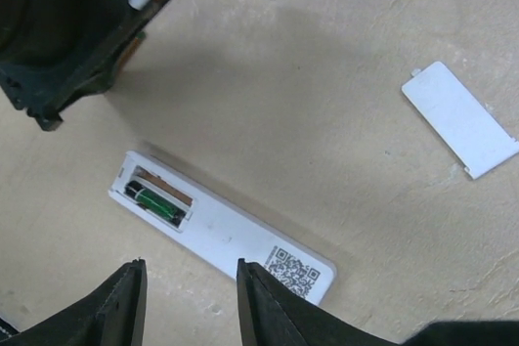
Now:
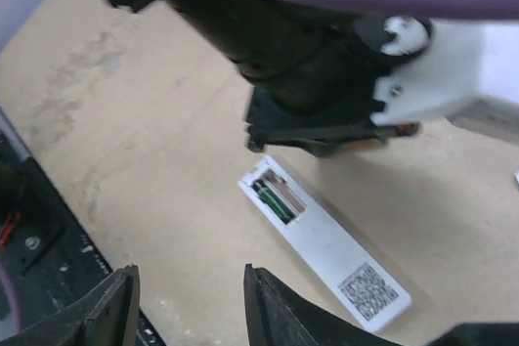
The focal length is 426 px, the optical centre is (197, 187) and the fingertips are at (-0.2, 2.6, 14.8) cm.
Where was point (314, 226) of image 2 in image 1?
[208, 220]
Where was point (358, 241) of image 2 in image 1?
[258, 222]
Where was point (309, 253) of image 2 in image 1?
[210, 253]
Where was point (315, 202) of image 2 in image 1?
[198, 190]
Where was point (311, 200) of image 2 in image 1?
[193, 189]
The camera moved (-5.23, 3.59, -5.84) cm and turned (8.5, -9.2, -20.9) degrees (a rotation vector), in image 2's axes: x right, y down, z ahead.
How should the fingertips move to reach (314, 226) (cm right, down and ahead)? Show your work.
In image 1: (208, 220)
Lens distortion: small
Corrected for the turn = (208, 220) rotated by (-8.5, 9.2, 20.9) degrees = (252, 299)
Shift in y = 299 − 226 = 73 px
Pixels from centre = 299 − 187 = 112 px
Depth = (focal length × move down − pixels from centre × move ahead) / shift = (426 × 3.59 − 112 × (-5.84)) / 73 = (1529.34 − (-654.08)) / 73 = 2183.42 / 73 = 29.9 cm
Right of the camera = (x − centre x) × depth / focal length = (314 − 197) × 29.9 / 426 = 8.2 cm
Down from the camera = (y − centre y) × depth / focal length = (226 − 187) × 29.9 / 426 = 2.7 cm
Offset = (right, down, depth) − fingertips = (8.2, 2.7, 29.9) − (-0.2, 2.6, 14.8) = (8.4, 0.1, 15.1) cm
Between the fingers? no
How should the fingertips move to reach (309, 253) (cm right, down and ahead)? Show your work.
In image 1: (210, 253)
Lens distortion: small
Corrected for the turn = (210, 253) rotated by (-8.5, 9.2, 20.9) degrees = (242, 333)
Shift in y = 333 − 253 = 80 px
Pixels from centre = 333 − 187 = 146 px
Depth = (focal length × move down − pixels from centre × move ahead) / shift = (426 × 3.59 − 146 × (-5.84)) / 80 = (1529.34 − (-852.64)) / 80 = 2381.98 / 80 = 29.8 cm
Right of the camera = (x − centre x) × depth / focal length = (309 − 197) × 29.8 / 426 = 7.8 cm
Down from the camera = (y − centre y) × depth / focal length = (253 − 187) × 29.8 / 426 = 4.6 cm
Offset = (right, down, depth) − fingertips = (7.8, 4.6, 29.8) − (-0.2, 2.6, 14.8) = (8.0, 2.0, 15.0) cm
Between the fingers? no
